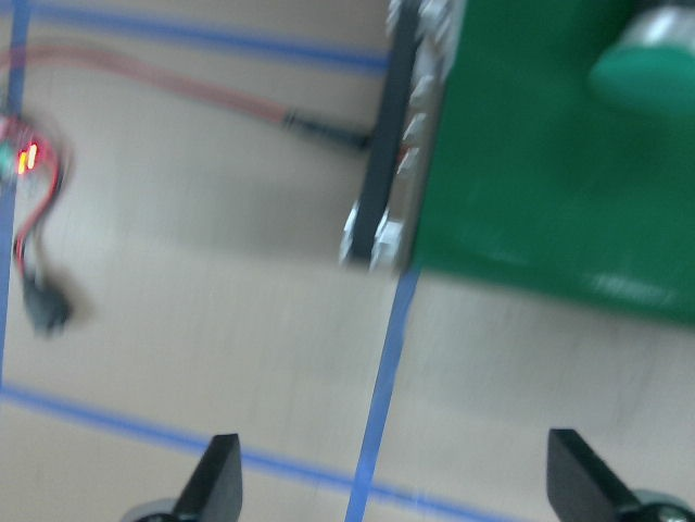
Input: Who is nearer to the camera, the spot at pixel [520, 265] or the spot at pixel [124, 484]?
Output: spot at pixel [520, 265]
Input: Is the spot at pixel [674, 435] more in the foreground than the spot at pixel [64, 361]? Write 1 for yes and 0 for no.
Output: 1
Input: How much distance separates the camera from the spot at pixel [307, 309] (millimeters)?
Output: 285
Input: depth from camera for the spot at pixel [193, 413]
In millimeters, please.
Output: 305
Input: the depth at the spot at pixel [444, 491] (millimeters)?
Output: 288
